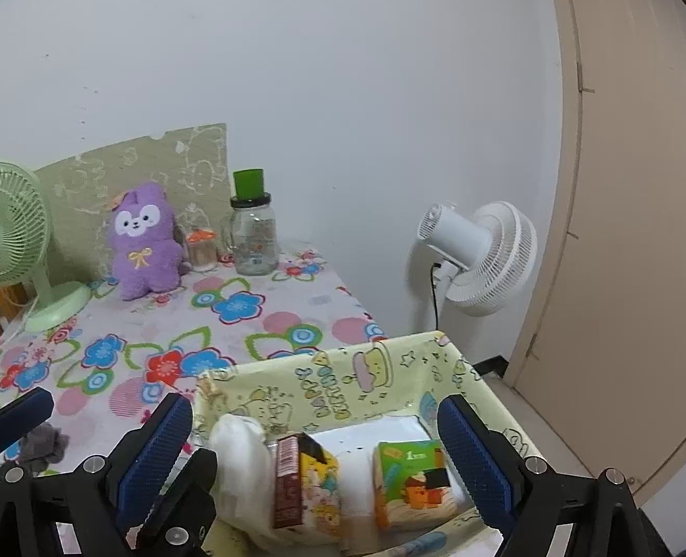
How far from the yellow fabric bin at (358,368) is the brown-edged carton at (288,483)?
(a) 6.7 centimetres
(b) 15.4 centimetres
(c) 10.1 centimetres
c

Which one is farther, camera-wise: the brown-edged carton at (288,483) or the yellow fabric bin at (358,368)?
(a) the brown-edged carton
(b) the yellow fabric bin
b

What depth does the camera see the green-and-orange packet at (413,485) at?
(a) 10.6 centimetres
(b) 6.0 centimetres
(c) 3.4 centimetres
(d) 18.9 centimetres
d

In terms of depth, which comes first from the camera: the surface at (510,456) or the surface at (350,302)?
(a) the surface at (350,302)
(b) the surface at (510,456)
b

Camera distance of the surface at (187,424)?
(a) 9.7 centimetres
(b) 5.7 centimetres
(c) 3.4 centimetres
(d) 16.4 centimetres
a

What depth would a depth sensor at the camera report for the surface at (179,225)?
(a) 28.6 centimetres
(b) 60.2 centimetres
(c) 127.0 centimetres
b

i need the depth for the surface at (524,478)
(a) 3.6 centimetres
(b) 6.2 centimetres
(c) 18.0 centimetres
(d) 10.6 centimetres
b

